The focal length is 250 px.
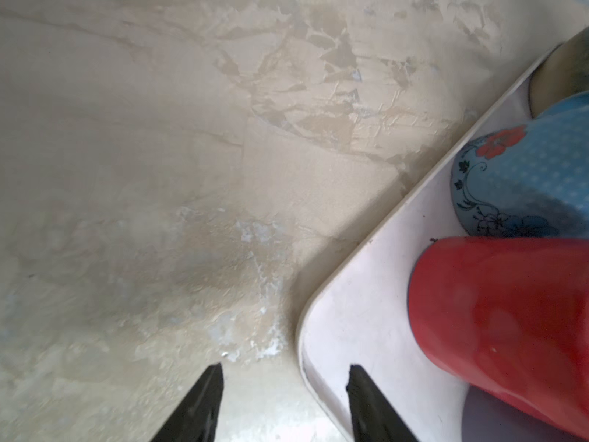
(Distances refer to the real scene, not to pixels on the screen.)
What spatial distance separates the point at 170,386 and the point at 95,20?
18.8 centimetres

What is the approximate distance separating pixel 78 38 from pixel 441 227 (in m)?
0.26

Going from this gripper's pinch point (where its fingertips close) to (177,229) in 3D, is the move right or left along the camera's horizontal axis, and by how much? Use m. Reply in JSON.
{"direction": "left", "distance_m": 0.060}

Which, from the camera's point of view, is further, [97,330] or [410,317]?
[410,317]

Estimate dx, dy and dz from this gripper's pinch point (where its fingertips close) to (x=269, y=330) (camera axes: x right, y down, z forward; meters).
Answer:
(-0.011, 0.011, 0.050)

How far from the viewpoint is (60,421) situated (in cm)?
11.2

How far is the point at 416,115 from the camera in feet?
0.64

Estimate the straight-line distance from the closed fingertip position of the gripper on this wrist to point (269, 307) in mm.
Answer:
52

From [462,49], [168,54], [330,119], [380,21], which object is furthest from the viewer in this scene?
[462,49]

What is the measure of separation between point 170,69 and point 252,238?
0.10 metres

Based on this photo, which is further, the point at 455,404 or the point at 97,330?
the point at 455,404

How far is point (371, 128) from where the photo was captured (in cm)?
18.0

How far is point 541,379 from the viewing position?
115 mm

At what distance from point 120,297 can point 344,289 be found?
0.13 m

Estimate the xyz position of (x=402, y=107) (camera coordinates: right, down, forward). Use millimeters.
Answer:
(83, -82, 191)

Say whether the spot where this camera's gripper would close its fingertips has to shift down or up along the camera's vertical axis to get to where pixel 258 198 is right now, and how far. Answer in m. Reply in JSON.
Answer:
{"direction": "up", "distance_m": 0.061}

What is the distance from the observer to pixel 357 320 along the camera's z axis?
164 millimetres

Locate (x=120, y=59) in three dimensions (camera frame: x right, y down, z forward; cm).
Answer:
(-9.6, -8.4, 13.1)

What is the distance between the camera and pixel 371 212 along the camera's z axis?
0.572 feet

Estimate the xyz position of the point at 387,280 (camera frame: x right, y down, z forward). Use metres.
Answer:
(0.064, 0.038, 0.175)

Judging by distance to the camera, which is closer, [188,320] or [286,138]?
[188,320]

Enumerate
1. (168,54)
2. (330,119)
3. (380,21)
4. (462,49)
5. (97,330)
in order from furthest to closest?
(462,49)
(380,21)
(330,119)
(168,54)
(97,330)

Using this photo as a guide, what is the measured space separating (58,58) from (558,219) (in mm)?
292

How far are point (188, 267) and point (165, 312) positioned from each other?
24mm

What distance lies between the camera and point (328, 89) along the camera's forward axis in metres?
0.17

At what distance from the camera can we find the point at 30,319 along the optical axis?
0.11m

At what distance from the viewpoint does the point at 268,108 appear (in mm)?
156
